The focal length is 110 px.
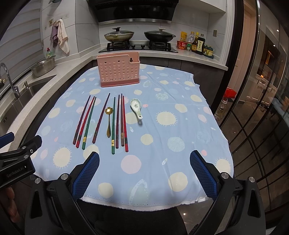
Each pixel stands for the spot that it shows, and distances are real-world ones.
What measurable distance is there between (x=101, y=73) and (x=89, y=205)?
1.569 feet

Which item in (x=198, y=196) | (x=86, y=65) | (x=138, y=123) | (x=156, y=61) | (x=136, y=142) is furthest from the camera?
(x=156, y=61)

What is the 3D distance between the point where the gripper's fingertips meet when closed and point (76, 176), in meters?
0.082

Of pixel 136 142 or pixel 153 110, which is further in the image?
pixel 153 110

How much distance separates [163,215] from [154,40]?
1275 millimetres

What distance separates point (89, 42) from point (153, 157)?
50.96 inches

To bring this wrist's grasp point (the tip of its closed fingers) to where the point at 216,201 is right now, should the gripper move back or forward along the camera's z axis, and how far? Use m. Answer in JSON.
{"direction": "back", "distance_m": 0.086}

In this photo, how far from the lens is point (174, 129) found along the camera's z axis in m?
0.321

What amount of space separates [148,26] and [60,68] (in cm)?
112.0

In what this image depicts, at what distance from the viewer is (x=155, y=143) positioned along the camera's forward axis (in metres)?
0.286

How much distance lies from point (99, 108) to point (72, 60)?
0.846 meters

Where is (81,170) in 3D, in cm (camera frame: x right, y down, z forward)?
(-5.3, 4.0, 7.5)

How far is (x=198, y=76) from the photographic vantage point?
95.6cm

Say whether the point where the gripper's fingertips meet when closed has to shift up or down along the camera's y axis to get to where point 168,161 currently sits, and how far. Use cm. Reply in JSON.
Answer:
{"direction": "down", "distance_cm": 5.8}

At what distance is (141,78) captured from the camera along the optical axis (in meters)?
0.551

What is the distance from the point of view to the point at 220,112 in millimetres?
1352

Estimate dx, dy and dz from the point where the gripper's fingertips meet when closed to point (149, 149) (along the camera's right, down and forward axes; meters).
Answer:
(0.010, 0.032, 0.145)

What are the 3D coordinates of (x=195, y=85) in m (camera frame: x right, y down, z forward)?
(0.273, -0.198, 0.546)

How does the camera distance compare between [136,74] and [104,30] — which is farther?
[104,30]

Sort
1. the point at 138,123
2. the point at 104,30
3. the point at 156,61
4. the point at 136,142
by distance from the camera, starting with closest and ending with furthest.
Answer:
1. the point at 136,142
2. the point at 138,123
3. the point at 156,61
4. the point at 104,30

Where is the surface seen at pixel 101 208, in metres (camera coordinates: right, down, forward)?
(-0.091, 0.182, 0.169)

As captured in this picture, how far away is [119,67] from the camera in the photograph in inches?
17.03

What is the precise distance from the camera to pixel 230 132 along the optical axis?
1272 mm

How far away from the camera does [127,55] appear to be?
39.7cm

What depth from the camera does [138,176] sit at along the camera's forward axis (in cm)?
22.4

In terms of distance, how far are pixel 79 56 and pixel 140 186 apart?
1.094 m

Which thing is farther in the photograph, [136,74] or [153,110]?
[136,74]
